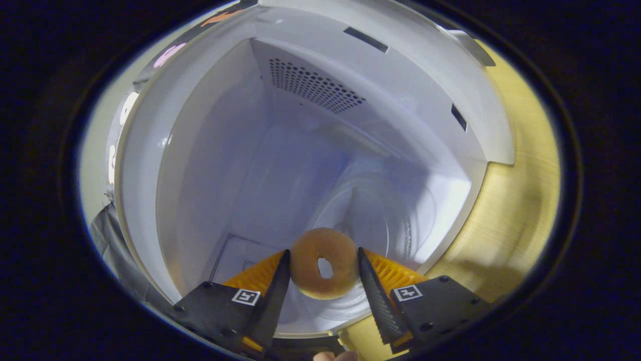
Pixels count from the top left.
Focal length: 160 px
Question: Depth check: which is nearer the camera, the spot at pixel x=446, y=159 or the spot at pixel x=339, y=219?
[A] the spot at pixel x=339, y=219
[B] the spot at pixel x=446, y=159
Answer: [B] the spot at pixel x=446, y=159

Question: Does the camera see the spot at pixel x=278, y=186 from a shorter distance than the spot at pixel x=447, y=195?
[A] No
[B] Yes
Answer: [A] No

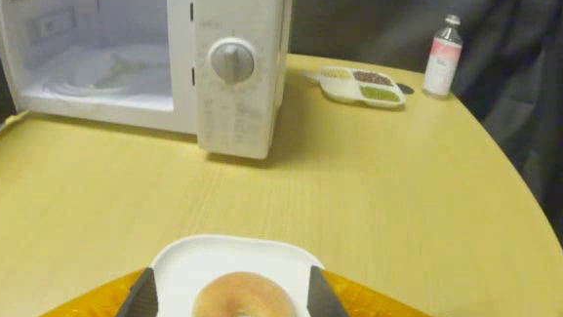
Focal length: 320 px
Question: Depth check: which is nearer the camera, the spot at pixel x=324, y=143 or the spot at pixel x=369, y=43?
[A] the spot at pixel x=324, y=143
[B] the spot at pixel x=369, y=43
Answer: [A] the spot at pixel x=324, y=143

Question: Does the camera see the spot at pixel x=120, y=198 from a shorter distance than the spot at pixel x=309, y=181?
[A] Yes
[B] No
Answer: [A] Yes

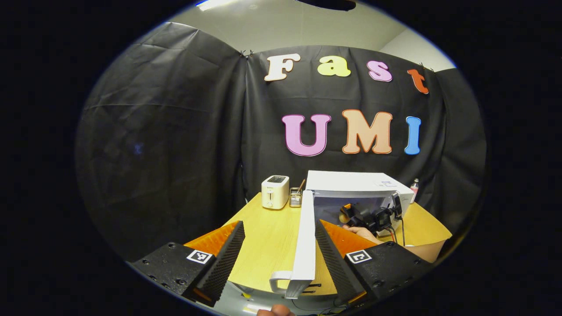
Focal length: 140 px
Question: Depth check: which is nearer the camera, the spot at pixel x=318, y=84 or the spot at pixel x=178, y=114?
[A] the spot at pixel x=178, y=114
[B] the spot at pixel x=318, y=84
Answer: [A] the spot at pixel x=178, y=114

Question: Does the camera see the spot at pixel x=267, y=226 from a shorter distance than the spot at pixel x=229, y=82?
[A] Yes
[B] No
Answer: [A] Yes

